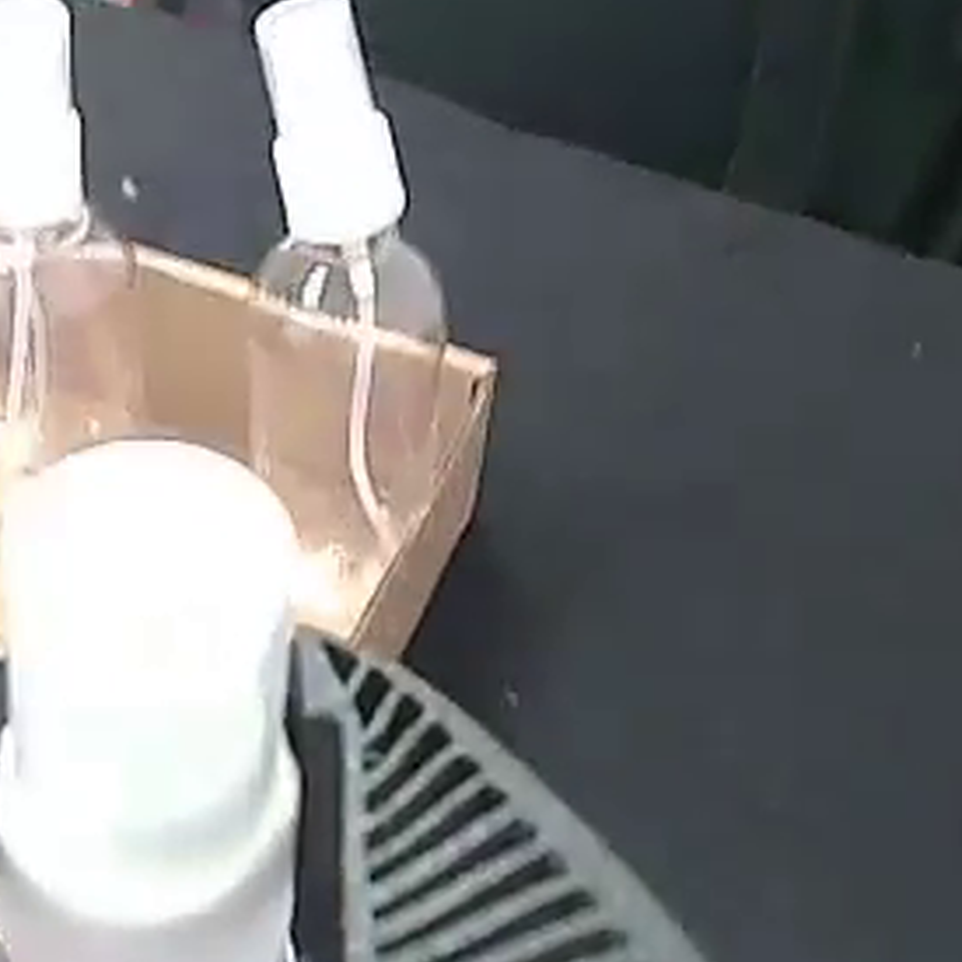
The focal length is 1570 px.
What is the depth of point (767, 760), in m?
0.33
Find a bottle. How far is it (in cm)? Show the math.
Pixel: (348, 355)
Edge pixels: (265, 308), (443, 311)
Span in pixels = √((443 - 265)² + (311 - 308)²) = 178 px
Real span ≈ 3.6 cm
Distance = focal length · real span / span in pixels = 1570 · 3.6 / 178 = 31.8 cm
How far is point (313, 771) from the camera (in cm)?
11.9
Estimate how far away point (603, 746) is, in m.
0.33
